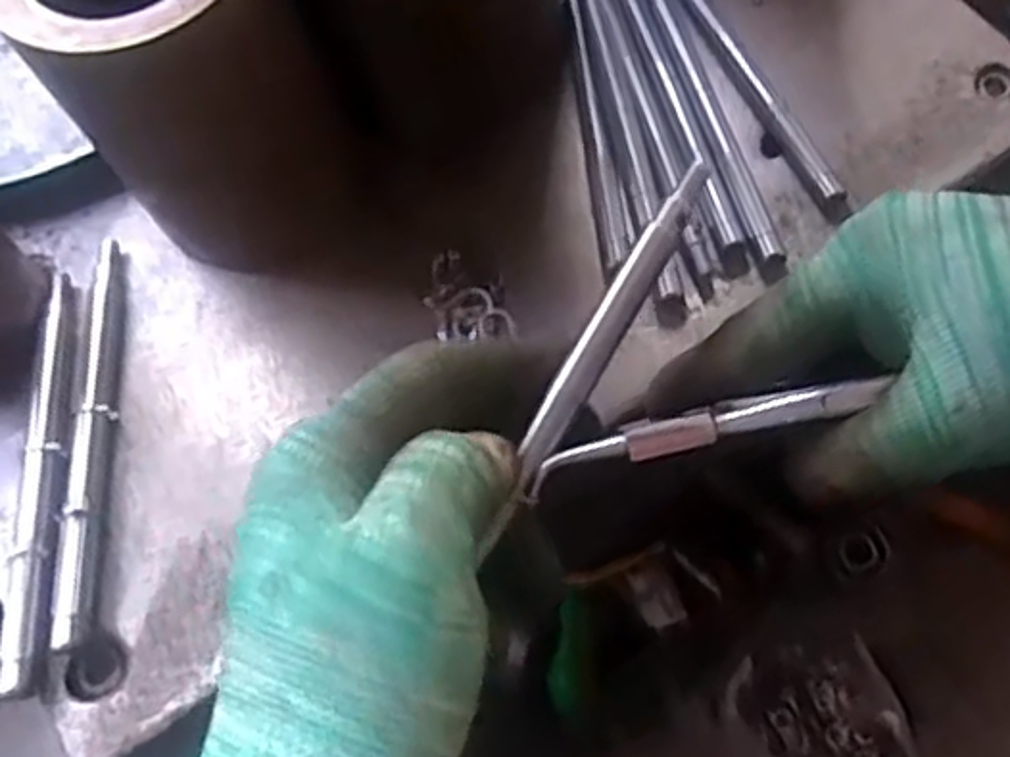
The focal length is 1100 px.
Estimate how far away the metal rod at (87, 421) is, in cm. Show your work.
Endpoints: (113, 239), (69, 652)
Actual size ≈ 15.5 cm
Apparent size = sqrt((113 - 69)^2 + (652 - 239)^2) = 415 px
Distance from the camera = focal length * actual size / apparent size = 1100 * 15.5 / 415 = 41.1 cm
